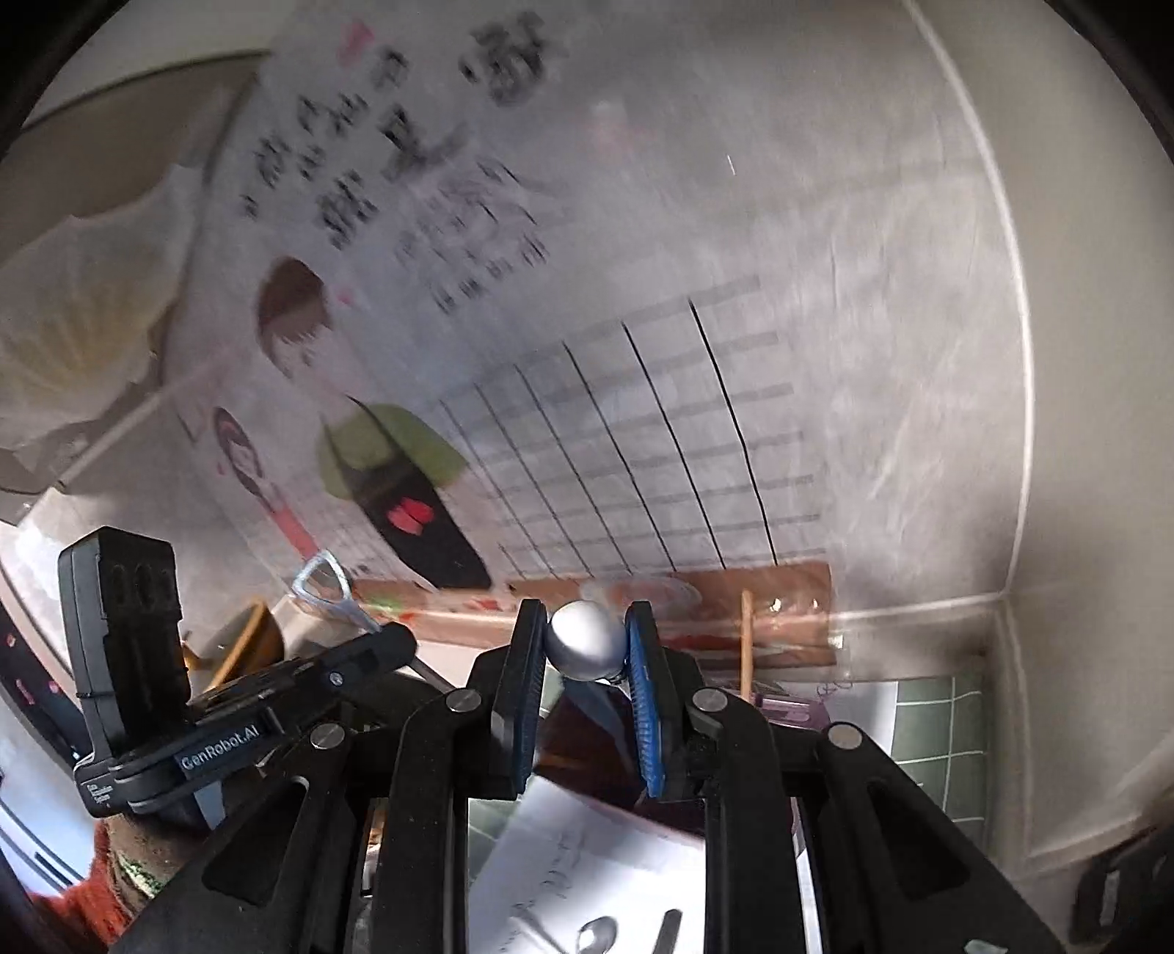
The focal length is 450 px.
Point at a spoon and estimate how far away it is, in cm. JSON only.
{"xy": [587, 638], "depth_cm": 11.1}
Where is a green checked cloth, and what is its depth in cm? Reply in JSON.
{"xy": [939, 726], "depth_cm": 22.1}
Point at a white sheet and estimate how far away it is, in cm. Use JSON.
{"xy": [587, 866], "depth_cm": 27.2}
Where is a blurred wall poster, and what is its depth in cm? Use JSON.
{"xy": [660, 293], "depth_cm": 22.1}
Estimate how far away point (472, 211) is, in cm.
22.6
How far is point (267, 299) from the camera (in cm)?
34.3
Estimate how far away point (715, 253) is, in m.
0.196
